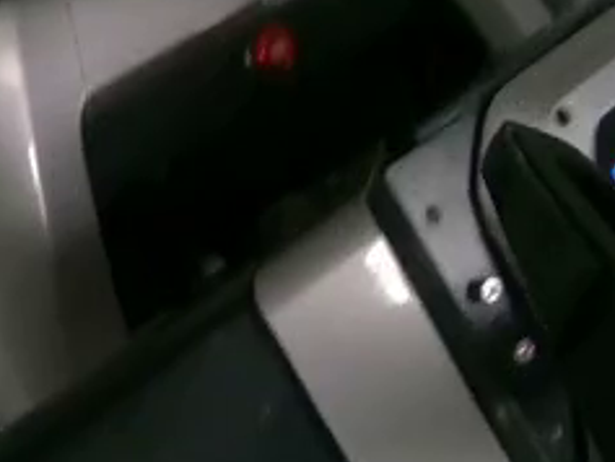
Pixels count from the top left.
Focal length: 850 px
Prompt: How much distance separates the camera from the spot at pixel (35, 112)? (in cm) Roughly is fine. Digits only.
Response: 39

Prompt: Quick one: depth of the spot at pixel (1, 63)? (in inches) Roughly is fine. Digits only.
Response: 15

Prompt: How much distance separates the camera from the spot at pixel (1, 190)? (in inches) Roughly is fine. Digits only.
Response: 15

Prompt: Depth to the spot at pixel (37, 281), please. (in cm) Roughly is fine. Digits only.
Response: 41

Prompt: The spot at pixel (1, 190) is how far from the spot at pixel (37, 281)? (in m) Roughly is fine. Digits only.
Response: 0.05

